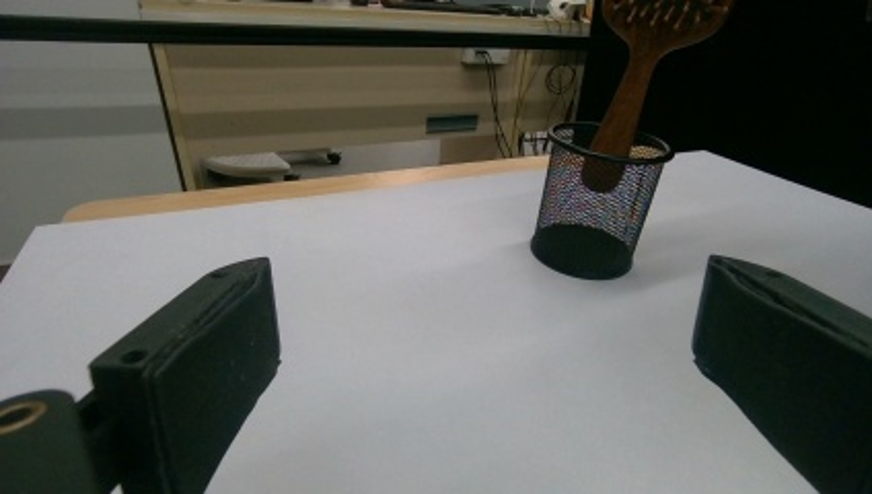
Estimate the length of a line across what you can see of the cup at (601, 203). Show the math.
Real span ≈ 7.4 cm
Endpoints: (543, 190), (645, 213)
Span in pixels = √((645 - 543)² + (213 - 190)²) = 105 px
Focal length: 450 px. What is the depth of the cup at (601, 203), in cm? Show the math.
Distance = focal length · real span / span in pixels = 450 · 7.4 / 105 = 31.7 cm
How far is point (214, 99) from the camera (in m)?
1.279
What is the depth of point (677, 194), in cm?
50.6
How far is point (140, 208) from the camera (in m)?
0.438
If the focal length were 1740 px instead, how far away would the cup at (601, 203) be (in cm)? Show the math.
Distance = focal length · real span / span in pixels = 1740 · 7.4 / 105 = 122.6 cm
